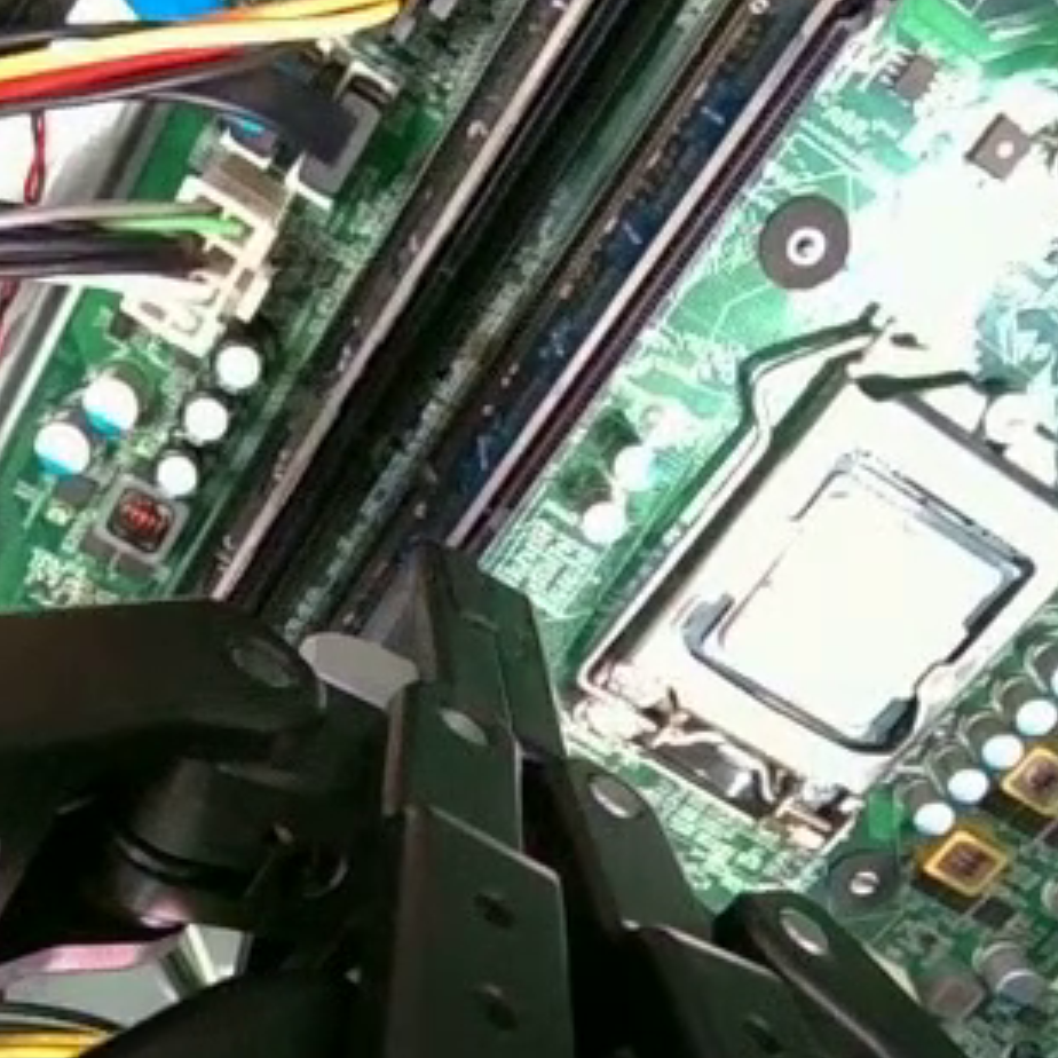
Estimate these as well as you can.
The processor socket appears at a camera distance of 196 millimetres.
The processor socket measures 69 millimetres across.
